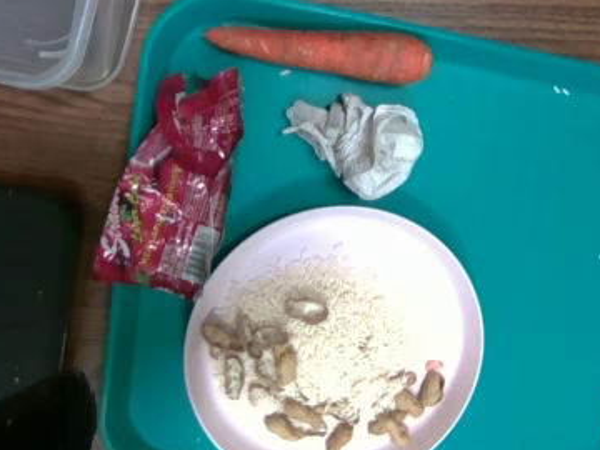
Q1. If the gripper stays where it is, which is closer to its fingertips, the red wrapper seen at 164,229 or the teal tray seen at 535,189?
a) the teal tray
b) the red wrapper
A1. b

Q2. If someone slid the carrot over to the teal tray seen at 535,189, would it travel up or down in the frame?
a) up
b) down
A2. b

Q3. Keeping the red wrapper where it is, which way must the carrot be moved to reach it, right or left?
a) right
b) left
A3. b

